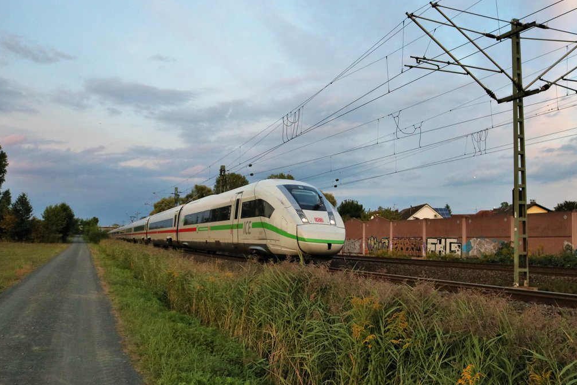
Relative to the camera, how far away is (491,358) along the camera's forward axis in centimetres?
390

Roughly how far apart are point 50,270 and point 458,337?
918 inches

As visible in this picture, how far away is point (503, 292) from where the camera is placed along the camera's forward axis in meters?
8.19

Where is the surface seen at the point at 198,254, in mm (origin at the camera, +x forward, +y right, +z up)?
(25911, -5050, -3524)

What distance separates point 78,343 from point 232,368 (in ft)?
11.3

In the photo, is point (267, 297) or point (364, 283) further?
point (267, 297)

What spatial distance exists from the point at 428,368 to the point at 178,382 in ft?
9.63

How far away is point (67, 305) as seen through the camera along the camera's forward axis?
1177 cm

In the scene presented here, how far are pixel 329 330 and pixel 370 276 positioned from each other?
7.04 meters

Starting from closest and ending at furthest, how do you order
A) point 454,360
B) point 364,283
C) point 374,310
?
point 454,360
point 374,310
point 364,283

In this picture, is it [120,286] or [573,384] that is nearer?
[573,384]

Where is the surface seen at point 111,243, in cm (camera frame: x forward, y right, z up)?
(4660, -1780, -515)

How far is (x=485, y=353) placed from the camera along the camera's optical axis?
4001 mm

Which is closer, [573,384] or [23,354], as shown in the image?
[573,384]

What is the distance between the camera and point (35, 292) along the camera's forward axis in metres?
14.2

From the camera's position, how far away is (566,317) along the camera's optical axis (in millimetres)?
4272

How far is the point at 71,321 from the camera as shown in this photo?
32.0 ft

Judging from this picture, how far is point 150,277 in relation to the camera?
15897 millimetres

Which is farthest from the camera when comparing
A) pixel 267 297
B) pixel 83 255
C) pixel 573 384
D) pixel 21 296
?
pixel 83 255

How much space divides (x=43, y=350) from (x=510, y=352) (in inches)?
273

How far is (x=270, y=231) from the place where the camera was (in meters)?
16.0

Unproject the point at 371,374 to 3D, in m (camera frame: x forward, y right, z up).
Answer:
(4.64, 0.85, -1.86)

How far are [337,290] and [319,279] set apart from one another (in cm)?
71
